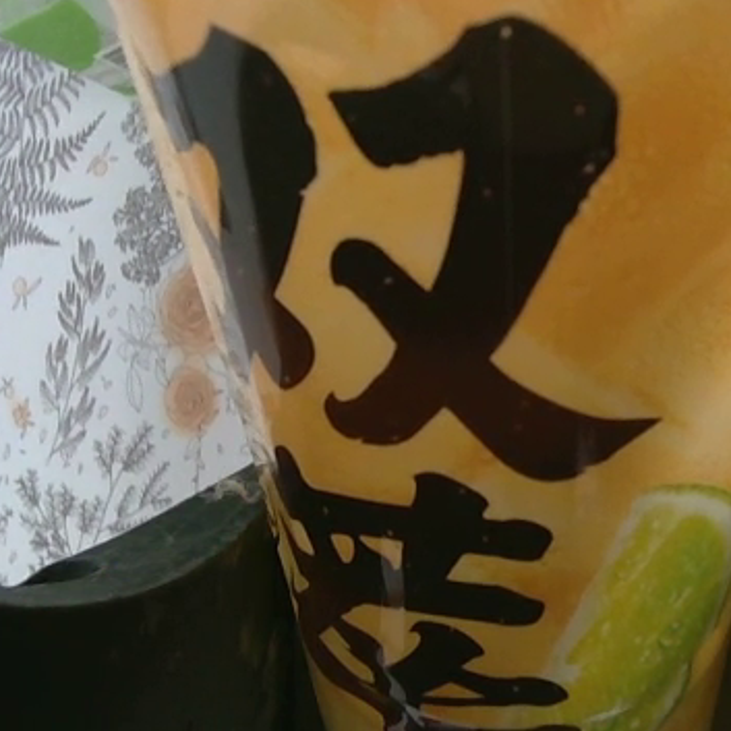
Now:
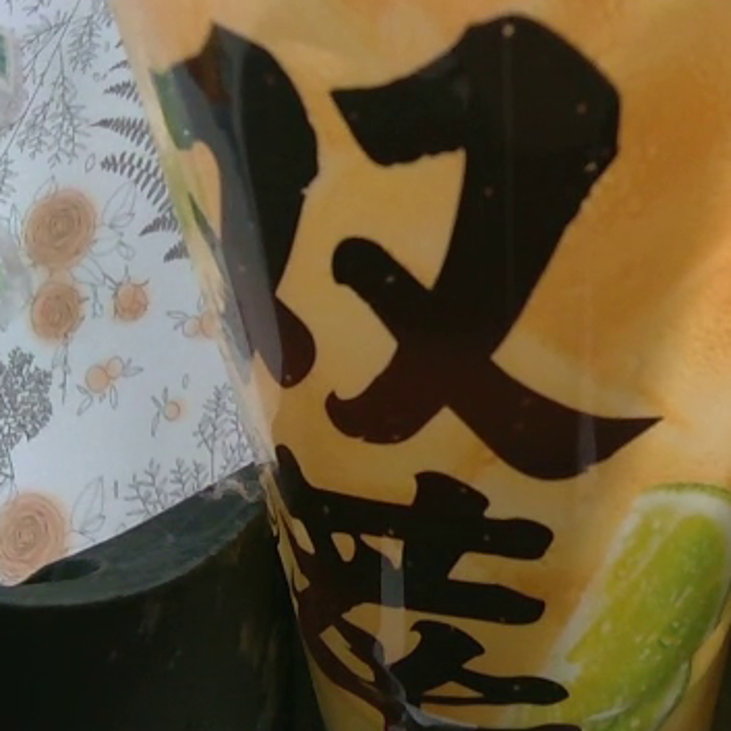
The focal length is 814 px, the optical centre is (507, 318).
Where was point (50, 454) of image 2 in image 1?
hidden
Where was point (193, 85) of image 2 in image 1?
on the gripper
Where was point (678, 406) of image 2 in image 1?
moved
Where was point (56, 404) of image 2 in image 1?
hidden
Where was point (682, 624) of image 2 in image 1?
on the gripper
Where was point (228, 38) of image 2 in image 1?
on the gripper
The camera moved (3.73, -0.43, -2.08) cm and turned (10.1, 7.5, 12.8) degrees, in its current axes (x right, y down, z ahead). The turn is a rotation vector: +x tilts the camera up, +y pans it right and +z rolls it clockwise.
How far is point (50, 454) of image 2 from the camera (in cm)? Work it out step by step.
Same point in image 1: hidden, so can't triangulate
Depth by eye ≈ 37.3 cm
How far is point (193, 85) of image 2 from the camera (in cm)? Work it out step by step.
Same point in image 1: it moves with the camera, so can't triangulate
Depth by eye ≈ 5.6 cm
